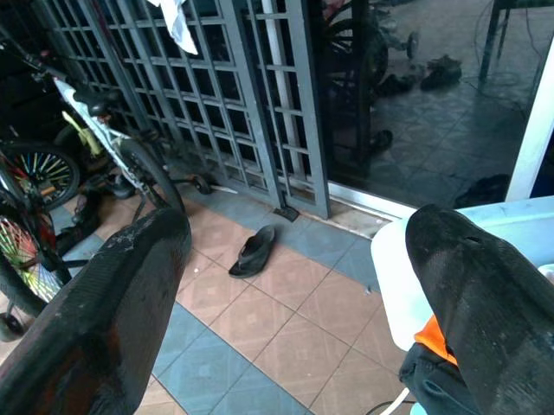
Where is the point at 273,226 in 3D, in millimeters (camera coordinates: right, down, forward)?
(-26, 78, 1312)

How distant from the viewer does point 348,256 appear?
1.161 metres

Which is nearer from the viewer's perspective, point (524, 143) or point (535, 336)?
point (535, 336)

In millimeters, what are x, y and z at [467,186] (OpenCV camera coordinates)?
(552, -57, 1035)

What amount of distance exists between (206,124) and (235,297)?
701 mm

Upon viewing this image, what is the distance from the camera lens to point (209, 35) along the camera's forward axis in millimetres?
1125

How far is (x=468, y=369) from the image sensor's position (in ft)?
0.249

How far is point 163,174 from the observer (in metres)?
1.290

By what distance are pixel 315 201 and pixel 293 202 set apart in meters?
0.125

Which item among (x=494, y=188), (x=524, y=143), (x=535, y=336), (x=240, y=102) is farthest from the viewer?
(x=240, y=102)

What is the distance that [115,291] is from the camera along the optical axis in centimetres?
6.3

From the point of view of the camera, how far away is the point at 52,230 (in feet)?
4.249

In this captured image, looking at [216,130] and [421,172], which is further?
[216,130]

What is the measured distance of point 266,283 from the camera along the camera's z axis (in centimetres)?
115.3

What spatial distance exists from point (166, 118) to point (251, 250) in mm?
779

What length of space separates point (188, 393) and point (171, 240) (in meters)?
1.018

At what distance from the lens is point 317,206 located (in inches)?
50.35

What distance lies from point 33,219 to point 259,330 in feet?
2.858

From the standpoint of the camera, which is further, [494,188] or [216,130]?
[216,130]

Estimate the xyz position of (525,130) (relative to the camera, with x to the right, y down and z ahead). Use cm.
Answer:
(58.4, -17.8, 83.5)

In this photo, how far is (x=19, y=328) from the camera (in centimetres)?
118.7

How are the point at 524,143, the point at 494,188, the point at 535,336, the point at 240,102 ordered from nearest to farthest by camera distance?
the point at 535,336
the point at 524,143
the point at 494,188
the point at 240,102
